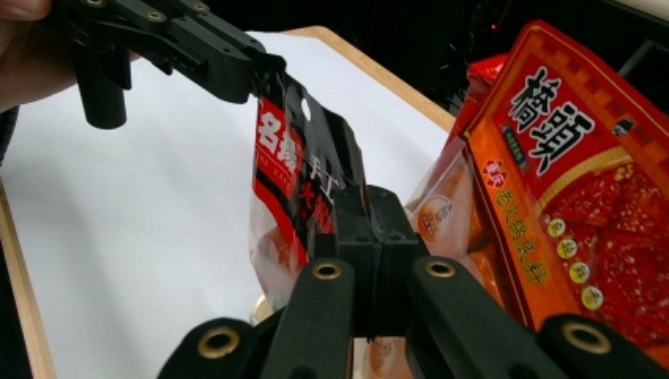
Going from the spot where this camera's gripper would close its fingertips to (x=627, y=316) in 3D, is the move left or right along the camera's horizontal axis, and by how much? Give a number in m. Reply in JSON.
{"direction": "right", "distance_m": 0.093}

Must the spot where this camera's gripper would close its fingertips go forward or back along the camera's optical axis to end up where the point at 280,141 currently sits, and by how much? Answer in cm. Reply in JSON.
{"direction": "forward", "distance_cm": 2.4}

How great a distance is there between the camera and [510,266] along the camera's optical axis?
0.560 feet

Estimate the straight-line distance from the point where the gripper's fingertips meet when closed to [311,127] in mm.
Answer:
33

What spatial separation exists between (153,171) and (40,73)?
0.583 feet

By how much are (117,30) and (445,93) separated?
6.269 ft

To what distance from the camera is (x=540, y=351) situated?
5.0 centimetres

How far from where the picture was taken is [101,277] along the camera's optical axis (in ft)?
0.955

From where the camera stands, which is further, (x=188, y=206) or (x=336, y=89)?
(x=336, y=89)

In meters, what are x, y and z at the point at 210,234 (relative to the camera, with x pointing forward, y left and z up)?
(0.335, 0.121, -0.044)

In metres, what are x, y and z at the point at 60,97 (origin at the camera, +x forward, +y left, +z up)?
(0.432, 0.347, 0.117)

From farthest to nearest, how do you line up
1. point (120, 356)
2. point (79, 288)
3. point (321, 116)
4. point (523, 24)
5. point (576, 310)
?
point (523, 24), point (79, 288), point (120, 356), point (576, 310), point (321, 116)

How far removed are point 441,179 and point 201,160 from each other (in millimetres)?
277

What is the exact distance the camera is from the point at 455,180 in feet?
0.774

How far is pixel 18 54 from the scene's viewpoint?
0.196 meters

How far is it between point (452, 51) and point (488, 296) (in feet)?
6.069

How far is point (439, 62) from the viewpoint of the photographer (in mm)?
1645

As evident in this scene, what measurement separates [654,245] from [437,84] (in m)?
1.779

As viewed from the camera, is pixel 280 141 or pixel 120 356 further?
pixel 120 356

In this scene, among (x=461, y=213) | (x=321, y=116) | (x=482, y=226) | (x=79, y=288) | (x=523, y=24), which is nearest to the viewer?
(x=321, y=116)

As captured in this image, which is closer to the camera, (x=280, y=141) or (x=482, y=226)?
(x=280, y=141)

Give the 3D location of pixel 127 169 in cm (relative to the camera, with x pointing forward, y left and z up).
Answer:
(37.2, 22.6, 2.1)

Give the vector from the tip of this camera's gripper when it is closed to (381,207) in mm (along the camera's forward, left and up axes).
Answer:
(-17, -4, 1)

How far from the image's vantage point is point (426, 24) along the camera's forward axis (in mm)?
1547

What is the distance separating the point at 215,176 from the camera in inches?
15.22

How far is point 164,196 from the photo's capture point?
1.168 feet

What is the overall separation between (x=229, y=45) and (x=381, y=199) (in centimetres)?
10.2
